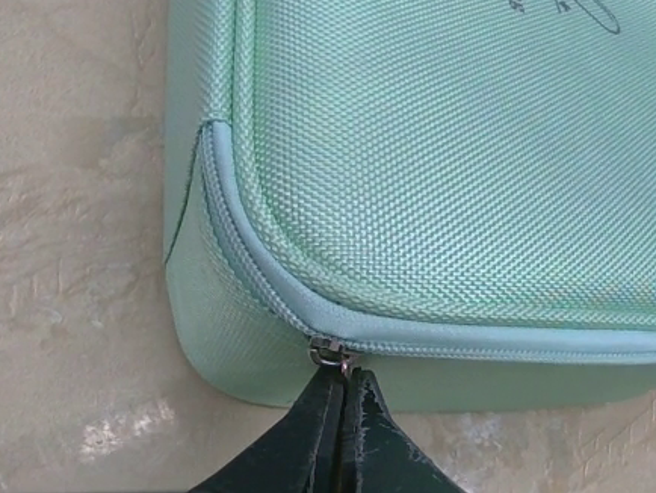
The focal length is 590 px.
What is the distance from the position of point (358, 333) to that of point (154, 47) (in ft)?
0.569

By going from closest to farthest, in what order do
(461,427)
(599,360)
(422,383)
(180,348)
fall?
(599,360) → (422,383) → (180,348) → (461,427)

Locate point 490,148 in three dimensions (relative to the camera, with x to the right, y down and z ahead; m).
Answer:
(0.042, -0.025, 0.150)

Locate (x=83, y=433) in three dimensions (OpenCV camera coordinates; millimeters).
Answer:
(-72, 55, 177)

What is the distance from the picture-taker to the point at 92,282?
197 millimetres

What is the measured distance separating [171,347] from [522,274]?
0.117m

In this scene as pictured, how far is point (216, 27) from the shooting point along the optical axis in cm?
13.8

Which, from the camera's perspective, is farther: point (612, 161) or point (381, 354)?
point (612, 161)

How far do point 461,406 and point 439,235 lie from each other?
9.8cm

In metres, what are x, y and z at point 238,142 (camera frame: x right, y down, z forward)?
(-0.018, -0.021, 0.126)

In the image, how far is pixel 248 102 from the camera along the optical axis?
0.131 m

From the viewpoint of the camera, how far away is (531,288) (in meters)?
0.134

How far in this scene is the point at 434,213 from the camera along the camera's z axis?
13.4 centimetres

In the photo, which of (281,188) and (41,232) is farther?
(41,232)

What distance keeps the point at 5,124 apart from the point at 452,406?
18.1 centimetres

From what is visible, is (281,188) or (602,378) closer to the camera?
(281,188)

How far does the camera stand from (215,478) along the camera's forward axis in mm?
84

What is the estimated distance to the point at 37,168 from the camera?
8.15 inches

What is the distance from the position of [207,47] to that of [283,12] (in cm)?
2.2

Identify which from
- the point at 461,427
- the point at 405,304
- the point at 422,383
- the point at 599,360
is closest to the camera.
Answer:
the point at 405,304

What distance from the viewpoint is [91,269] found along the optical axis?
0.651ft

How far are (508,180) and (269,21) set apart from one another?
69 mm

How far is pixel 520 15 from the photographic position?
0.598ft
